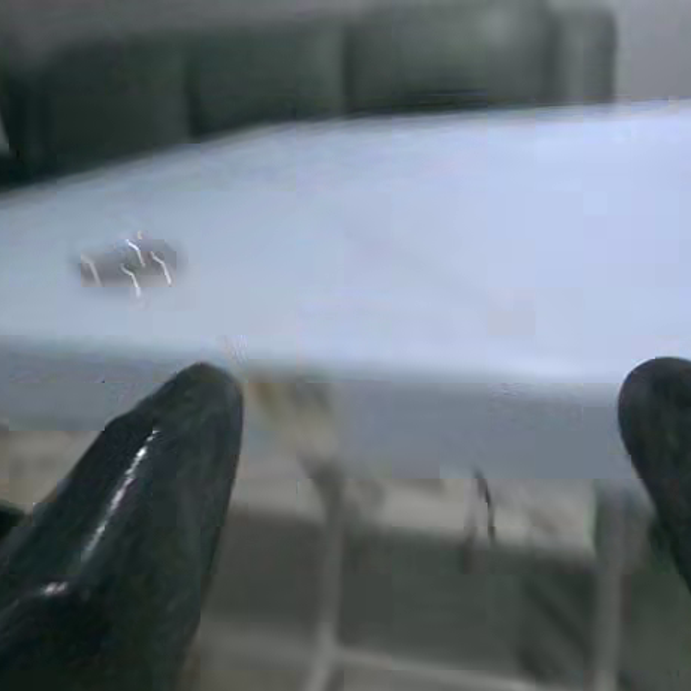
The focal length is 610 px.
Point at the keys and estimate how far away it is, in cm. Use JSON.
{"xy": [129, 265], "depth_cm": 30.3}
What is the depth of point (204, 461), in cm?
8.0
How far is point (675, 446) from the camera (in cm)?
8.6
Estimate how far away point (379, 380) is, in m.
0.195
